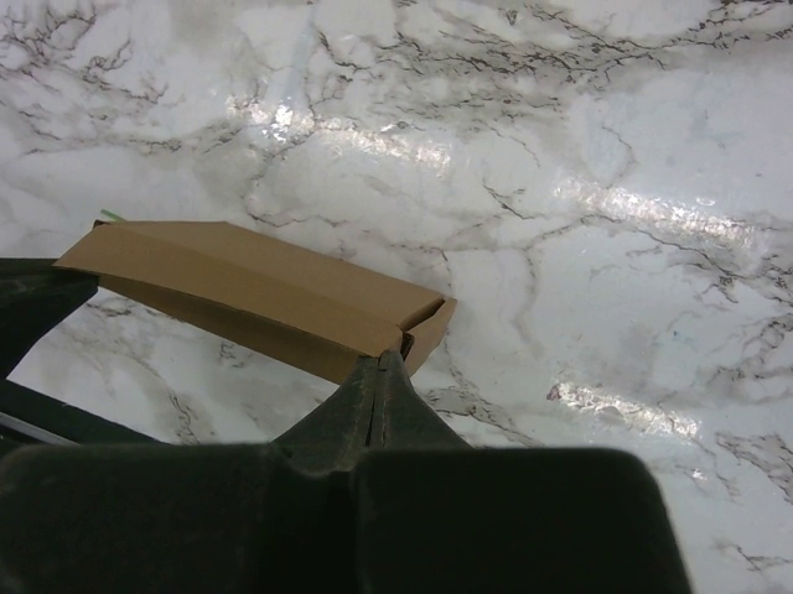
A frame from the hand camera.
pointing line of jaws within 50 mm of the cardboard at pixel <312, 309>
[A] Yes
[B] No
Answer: [A] Yes
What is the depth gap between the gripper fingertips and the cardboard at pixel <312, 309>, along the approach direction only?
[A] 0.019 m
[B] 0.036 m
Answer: [A] 0.019 m
